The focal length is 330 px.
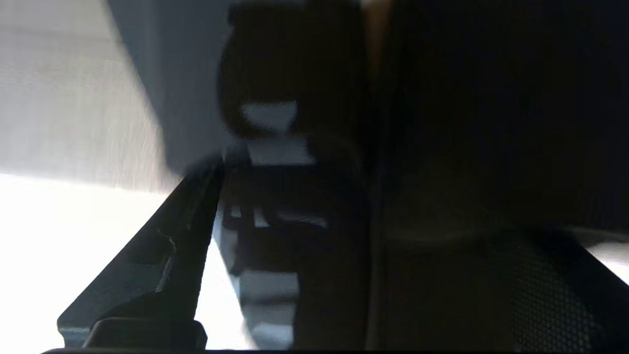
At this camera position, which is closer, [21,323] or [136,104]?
[136,104]

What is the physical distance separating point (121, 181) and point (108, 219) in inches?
0.85

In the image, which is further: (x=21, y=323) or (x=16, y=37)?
(x=21, y=323)

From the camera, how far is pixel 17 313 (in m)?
0.177

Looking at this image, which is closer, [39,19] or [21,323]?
[39,19]

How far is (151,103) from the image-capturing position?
0.143m

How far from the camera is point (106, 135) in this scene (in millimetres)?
153

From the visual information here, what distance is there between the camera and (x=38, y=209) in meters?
0.163

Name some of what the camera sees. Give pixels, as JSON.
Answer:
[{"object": "ribbed sole", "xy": [276, 232]}]

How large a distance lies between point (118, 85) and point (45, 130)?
44 mm

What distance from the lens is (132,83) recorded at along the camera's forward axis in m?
0.148

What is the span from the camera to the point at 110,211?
0.162 metres

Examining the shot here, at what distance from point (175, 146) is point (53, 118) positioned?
6.6cm

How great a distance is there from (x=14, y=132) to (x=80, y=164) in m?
0.034

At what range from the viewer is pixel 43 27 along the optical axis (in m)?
0.144

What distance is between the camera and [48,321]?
177 mm

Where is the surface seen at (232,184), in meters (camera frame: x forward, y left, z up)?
(0.135, 0.034, -0.003)

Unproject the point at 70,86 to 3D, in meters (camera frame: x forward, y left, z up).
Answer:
(0.149, 0.112, 0.041)
